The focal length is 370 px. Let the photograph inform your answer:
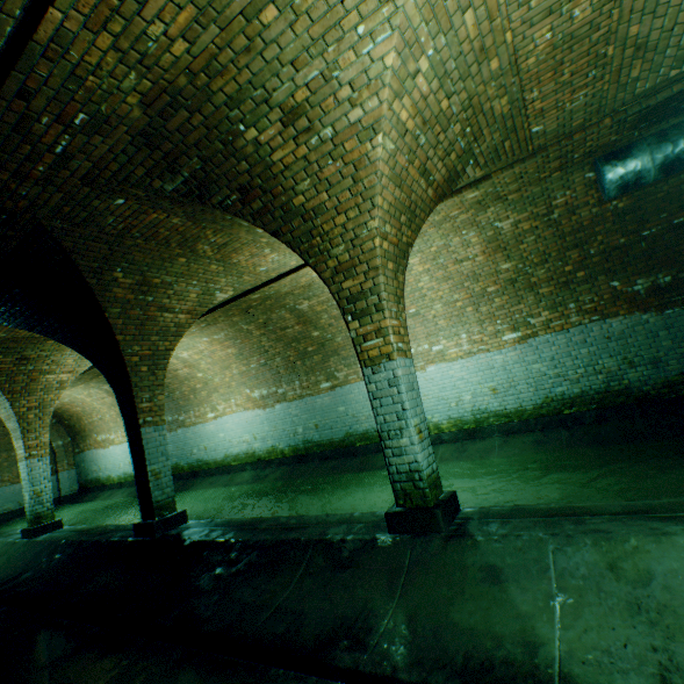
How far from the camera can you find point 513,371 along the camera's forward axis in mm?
7961

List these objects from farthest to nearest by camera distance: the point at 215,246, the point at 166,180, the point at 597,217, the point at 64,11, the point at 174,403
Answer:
the point at 174,403
the point at 597,217
the point at 215,246
the point at 166,180
the point at 64,11

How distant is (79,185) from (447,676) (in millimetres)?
5479

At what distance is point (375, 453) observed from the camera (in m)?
9.45

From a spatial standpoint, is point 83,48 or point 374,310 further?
point 374,310

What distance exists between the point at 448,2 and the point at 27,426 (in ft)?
38.0

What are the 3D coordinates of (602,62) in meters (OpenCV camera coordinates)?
(2.78, -2.98, 4.01)

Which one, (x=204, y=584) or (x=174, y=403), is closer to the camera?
(x=204, y=584)

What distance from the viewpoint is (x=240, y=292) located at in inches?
327

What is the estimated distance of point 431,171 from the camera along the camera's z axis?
4346mm

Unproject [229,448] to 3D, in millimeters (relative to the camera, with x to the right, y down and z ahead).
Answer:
(-3807, 3641, 12563)

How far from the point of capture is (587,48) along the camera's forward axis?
3.78 m

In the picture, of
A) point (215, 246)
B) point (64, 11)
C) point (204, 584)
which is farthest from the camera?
point (215, 246)

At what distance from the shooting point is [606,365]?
280 inches

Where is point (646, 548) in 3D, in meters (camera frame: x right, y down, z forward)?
(2.24, 1.52, 2.66)

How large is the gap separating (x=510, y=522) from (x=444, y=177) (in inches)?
156

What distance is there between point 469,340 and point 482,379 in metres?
0.91

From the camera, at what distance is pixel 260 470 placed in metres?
11.4

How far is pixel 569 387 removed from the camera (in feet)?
24.3

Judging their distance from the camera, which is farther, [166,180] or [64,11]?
[166,180]

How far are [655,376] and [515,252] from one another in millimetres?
3416

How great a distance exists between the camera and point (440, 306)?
28.1ft

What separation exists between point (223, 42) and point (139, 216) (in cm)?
267
